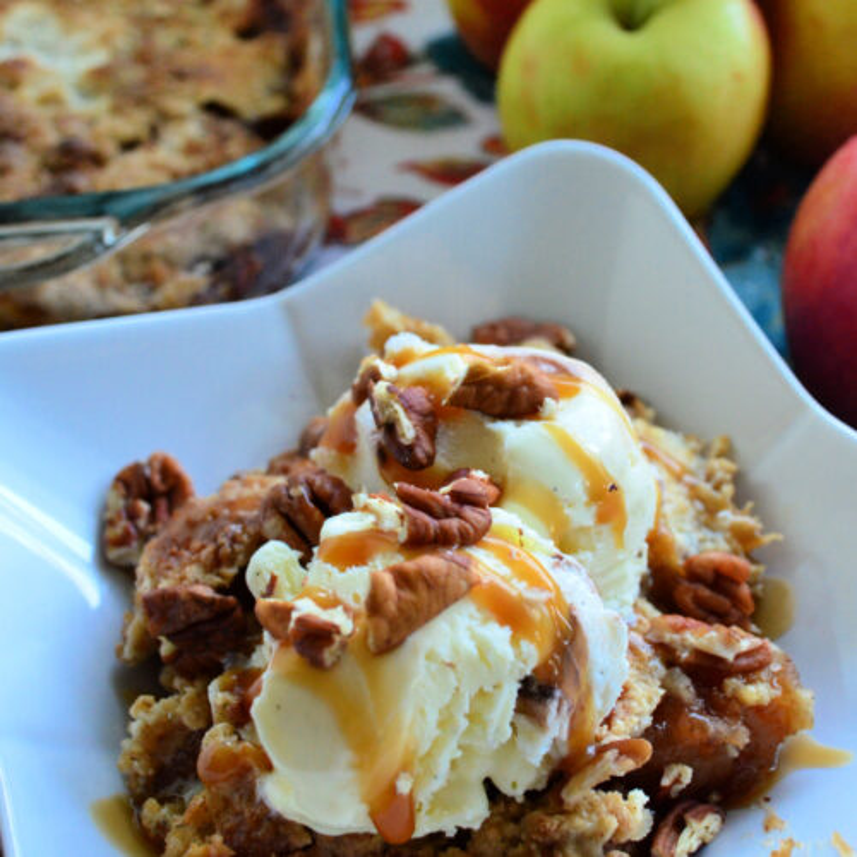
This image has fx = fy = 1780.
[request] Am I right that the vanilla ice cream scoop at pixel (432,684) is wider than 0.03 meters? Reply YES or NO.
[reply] YES.
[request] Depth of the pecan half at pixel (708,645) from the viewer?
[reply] 0.309 meters.
